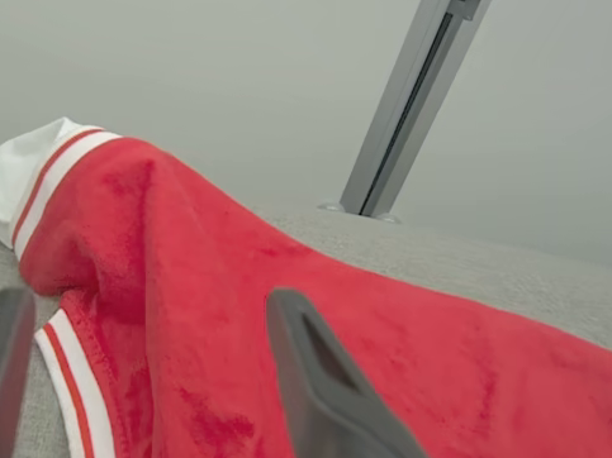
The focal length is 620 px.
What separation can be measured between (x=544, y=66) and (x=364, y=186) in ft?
0.726

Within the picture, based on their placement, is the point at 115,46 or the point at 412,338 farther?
the point at 115,46

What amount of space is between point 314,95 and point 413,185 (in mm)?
168

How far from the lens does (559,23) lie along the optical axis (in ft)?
2.331

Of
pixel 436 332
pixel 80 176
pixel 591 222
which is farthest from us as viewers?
pixel 591 222

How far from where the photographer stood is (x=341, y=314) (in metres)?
0.262

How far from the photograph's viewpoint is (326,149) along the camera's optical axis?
2.414 feet

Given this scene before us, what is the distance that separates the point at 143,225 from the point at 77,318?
46 mm

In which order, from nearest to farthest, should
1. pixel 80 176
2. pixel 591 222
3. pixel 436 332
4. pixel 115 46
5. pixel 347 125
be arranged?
pixel 80 176 < pixel 436 332 < pixel 115 46 < pixel 347 125 < pixel 591 222

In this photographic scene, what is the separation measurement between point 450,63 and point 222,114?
0.808 feet

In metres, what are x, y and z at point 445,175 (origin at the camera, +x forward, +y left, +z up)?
(0.780, -0.157, 0.062)

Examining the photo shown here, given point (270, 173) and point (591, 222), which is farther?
point (591, 222)

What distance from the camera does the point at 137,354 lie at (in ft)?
0.734

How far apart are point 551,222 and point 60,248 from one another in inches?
27.94

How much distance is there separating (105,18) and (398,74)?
0.316 metres

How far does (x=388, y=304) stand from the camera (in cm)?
27.7

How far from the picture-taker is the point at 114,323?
0.774 ft

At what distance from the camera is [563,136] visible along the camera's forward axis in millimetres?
775

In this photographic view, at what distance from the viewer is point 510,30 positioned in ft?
2.314

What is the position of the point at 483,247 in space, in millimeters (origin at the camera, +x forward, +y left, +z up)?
(454, -116, -13)

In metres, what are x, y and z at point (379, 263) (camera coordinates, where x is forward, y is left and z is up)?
(0.376, -0.041, -0.021)

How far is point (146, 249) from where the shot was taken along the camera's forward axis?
22.0cm

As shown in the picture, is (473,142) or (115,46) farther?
(473,142)
